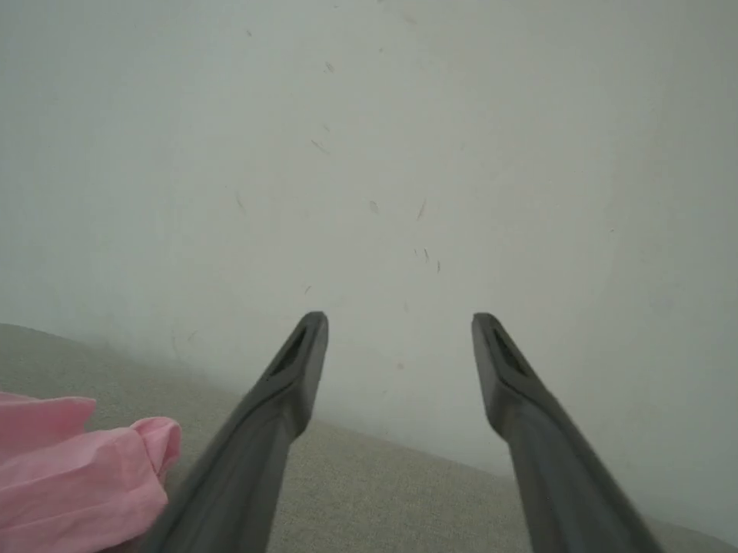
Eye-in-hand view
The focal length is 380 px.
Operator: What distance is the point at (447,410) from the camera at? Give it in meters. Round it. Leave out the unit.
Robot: 0.51
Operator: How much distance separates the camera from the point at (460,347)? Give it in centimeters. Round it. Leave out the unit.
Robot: 49
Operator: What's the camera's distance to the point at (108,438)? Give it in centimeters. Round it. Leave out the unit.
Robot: 26
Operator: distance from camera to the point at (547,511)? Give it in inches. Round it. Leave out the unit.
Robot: 2
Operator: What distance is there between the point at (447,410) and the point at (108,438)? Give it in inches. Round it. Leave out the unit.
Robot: 15
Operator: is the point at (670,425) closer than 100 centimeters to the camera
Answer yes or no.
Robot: Yes.
